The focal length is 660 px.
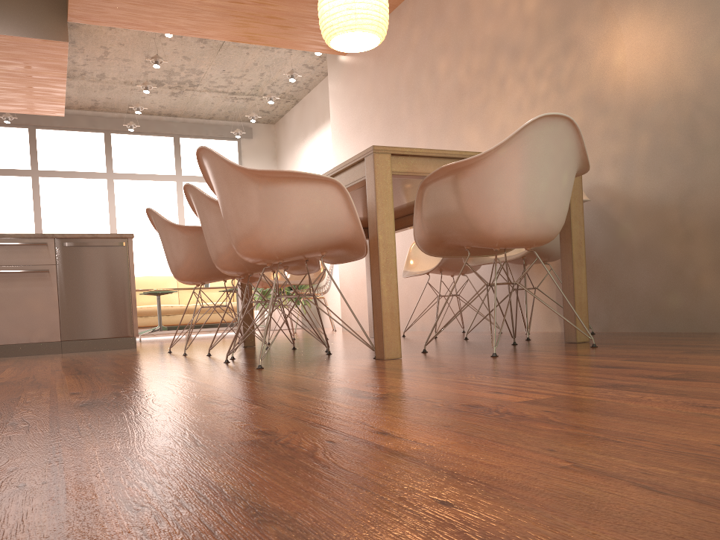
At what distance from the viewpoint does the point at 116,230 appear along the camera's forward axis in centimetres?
996

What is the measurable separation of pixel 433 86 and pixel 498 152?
3.12m

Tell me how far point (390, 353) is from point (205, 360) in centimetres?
104

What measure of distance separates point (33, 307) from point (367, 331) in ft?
9.44

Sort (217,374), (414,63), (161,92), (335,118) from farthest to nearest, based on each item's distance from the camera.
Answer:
(161,92) → (335,118) → (414,63) → (217,374)

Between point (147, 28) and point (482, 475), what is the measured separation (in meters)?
6.13

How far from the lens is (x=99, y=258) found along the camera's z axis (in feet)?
16.5

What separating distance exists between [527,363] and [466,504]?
4.92ft

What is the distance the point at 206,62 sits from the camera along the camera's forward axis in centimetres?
841

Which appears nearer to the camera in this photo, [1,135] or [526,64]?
[526,64]

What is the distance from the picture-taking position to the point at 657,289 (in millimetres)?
3435

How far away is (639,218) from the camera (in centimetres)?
354

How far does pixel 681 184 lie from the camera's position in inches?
130

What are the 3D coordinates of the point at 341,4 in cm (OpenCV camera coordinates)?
(-10, -147, 379)

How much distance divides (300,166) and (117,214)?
2.86 meters

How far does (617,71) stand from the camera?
3.69m

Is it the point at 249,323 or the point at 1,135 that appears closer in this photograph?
the point at 249,323

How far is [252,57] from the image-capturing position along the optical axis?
8.36 metres

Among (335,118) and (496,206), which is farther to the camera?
(335,118)

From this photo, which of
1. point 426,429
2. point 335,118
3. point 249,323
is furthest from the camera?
point 335,118

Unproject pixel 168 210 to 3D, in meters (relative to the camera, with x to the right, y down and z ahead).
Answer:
(-2.98, -0.92, 10.33)

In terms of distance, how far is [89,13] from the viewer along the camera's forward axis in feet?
18.5

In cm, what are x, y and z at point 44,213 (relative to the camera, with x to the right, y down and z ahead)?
(-457, -81, 957)
